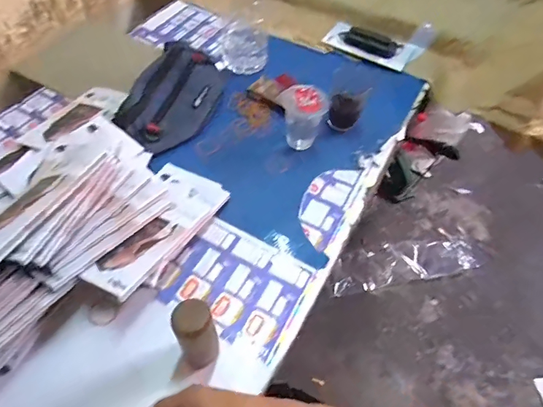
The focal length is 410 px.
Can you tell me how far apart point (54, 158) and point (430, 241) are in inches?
53.30

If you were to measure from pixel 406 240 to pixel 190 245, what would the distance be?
1.19m

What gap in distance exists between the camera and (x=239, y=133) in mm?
714

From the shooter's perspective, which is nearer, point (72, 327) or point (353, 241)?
point (72, 327)

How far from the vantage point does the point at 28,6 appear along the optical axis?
736 millimetres

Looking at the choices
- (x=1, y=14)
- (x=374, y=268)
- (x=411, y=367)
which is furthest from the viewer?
(x=374, y=268)

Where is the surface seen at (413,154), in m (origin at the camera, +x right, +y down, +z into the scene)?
(0.571, -0.195, 1.642)

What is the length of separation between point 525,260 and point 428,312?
24.17 inches

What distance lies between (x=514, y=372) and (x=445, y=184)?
2.468ft

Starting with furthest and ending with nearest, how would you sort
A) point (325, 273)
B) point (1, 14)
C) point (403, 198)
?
point (403, 198), point (1, 14), point (325, 273)

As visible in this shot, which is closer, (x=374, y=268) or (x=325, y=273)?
(x=325, y=273)

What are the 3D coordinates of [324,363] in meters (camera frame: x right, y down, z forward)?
(0.179, 0.541, 1.378)

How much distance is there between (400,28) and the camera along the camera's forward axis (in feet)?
2.76

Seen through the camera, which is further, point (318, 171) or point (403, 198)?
point (403, 198)

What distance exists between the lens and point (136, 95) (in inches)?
26.90

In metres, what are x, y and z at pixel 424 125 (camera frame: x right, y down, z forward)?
(0.581, -0.295, 1.550)

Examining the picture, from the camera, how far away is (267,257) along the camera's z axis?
0.57 m

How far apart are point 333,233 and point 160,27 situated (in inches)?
23.59

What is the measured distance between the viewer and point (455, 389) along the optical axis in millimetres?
1282

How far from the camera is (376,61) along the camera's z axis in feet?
2.78

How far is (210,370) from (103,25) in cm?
79.1

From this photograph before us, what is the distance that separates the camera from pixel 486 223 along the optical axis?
1.65m

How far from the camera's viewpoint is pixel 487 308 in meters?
1.46
